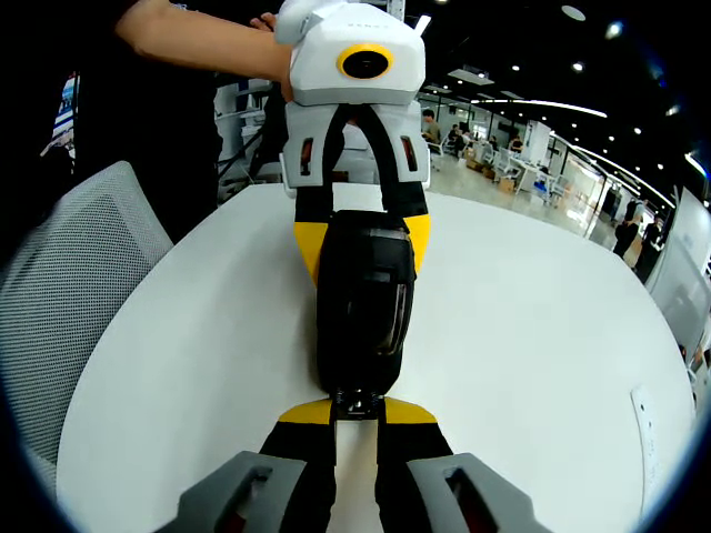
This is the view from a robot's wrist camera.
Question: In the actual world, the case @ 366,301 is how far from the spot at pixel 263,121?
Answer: 1.118m.

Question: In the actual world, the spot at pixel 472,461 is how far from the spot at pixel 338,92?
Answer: 0.176m.

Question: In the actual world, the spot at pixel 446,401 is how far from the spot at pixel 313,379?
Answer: 0.085m.

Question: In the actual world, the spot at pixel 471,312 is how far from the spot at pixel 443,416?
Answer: 0.100m.

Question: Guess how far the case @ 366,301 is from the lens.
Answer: 0.101m.

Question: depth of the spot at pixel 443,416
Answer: 0.119m.

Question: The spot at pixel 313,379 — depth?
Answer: 0.137m.

